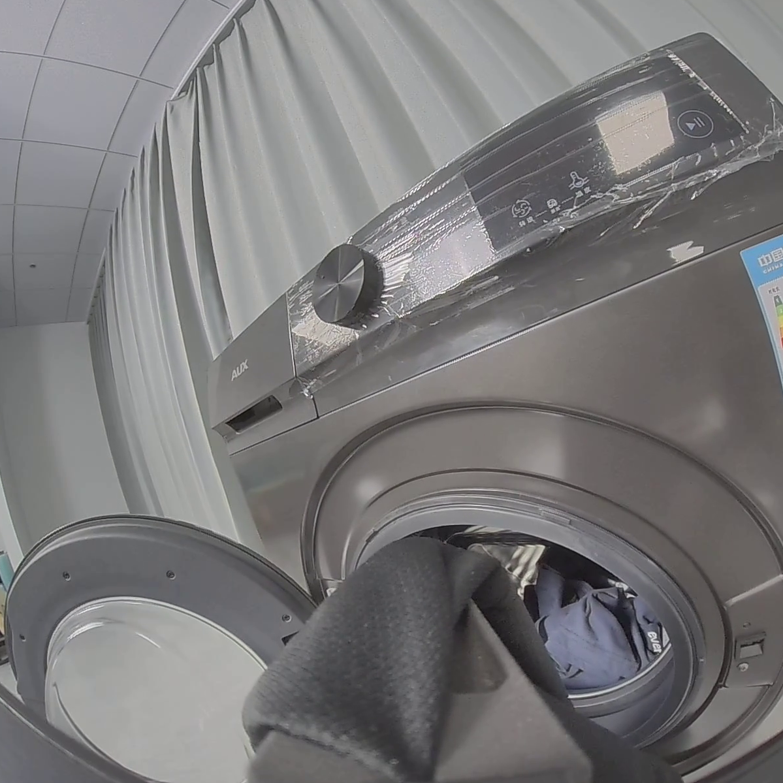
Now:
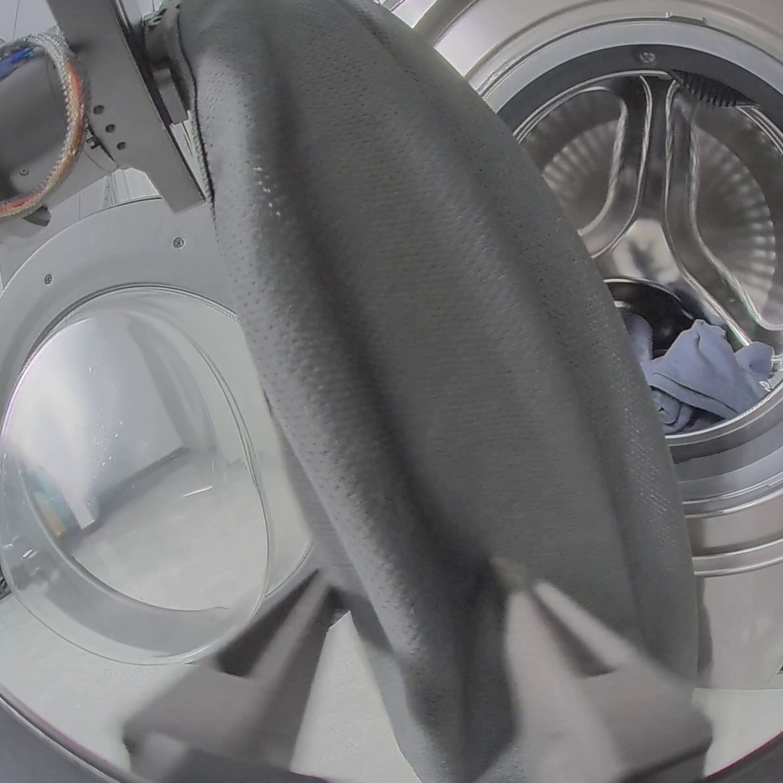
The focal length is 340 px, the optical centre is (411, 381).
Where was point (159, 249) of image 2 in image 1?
[157, 576]
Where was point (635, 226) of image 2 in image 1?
hidden
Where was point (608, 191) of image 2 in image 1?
hidden
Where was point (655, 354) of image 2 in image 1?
[564, 600]
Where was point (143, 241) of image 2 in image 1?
[143, 568]
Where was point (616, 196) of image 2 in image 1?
hidden
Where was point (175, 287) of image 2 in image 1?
[172, 604]
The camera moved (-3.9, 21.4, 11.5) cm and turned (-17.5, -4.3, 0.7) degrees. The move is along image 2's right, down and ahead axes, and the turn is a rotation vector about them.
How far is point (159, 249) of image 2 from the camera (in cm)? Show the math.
Match in image 1: (157, 576)
Lens distortion: too large to triangulate
Depth ≈ 21.8 cm
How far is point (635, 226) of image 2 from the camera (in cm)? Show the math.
Match in image 1: hidden, so can't triangulate
Depth ≈ 36.5 cm
